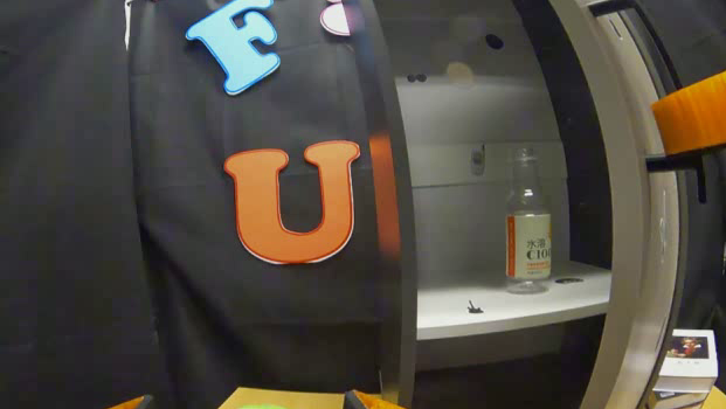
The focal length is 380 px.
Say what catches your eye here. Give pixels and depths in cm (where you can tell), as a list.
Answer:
- white shelf (507, 303): 37.5 cm
- clear bottle (529, 233)
- cabinet (384, 163)

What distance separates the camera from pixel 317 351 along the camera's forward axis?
0.742 meters

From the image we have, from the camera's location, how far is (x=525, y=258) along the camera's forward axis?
16.15 inches

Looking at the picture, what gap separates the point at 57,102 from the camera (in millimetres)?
576

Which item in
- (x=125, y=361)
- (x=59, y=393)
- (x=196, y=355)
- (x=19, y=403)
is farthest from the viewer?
(x=196, y=355)

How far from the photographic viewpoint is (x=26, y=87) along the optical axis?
0.501 meters

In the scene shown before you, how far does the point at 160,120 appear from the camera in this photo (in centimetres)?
78.2

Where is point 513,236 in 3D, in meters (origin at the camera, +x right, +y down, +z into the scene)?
(0.187, 0.039, 0.425)

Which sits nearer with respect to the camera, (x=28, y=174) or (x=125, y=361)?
(x=28, y=174)

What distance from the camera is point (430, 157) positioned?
0.594 meters

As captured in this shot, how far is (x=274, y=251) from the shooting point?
765mm

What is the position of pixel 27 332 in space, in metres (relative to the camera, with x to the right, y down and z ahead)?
(-0.631, 0.279, 0.452)

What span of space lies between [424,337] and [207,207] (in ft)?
2.064

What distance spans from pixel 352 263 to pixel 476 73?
0.487 m

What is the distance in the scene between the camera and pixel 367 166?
2.562 feet

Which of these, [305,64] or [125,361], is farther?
[305,64]

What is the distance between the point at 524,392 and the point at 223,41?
1.062m

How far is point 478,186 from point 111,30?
0.965m
